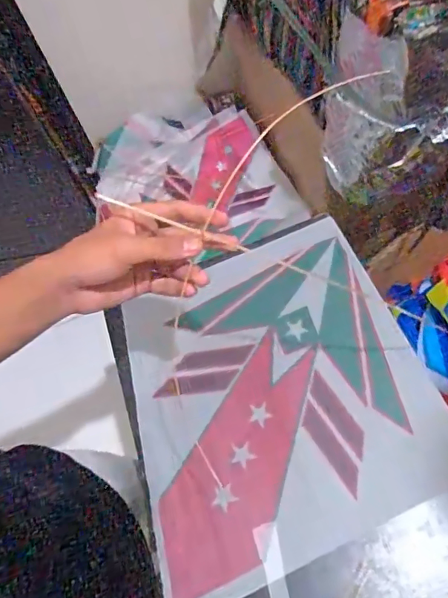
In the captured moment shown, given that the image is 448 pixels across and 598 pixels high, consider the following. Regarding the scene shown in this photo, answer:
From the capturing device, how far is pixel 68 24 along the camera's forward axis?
0.97 meters

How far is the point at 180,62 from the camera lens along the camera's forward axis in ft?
3.45

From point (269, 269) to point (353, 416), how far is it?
247 millimetres

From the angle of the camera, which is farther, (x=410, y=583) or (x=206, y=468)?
(x=206, y=468)

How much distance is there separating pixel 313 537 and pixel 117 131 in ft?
3.55

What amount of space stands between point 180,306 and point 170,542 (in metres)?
0.30

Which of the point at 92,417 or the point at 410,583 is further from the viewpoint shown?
the point at 92,417

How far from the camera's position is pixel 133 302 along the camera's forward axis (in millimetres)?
737

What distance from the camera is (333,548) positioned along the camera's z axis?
580mm

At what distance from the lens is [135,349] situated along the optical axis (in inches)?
28.10

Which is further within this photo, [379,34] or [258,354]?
[258,354]

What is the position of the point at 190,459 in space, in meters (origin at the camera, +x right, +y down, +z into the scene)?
(-0.040, 0.202, 0.647)

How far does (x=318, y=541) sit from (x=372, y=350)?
0.24 m

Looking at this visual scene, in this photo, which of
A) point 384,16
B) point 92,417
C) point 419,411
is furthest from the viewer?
point 92,417

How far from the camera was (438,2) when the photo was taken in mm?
508

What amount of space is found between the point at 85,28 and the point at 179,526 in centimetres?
97.2

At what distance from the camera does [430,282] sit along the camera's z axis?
1.30 meters

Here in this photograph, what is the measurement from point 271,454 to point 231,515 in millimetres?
83

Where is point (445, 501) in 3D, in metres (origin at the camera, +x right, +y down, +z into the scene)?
(0.269, 0.238, 0.580)

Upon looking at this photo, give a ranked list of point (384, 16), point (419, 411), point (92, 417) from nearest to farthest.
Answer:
point (384, 16) → point (419, 411) → point (92, 417)

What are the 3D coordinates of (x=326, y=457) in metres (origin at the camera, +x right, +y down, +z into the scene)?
(0.133, 0.196, 0.621)

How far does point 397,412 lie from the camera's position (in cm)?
63.4

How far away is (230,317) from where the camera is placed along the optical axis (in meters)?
0.72
